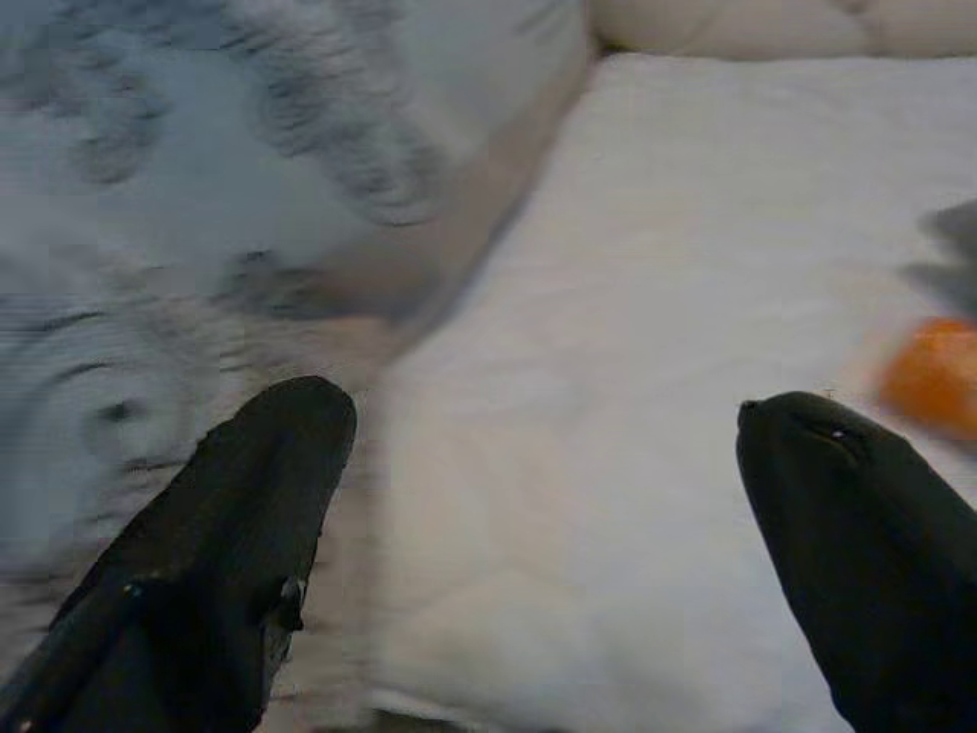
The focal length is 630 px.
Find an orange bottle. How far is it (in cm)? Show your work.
Position in the image: (935, 376)
Edges: (927, 321), (927, 429)
Apparent size = 429 − 321 = 108 px
Physical size ≈ 6.1 cm
Distance = focal length × physical size / apparent size = 630 × 6.1 / 108 = 35.6 cm
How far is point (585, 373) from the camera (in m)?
0.414
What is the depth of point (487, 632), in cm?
29.4
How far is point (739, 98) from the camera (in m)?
0.858
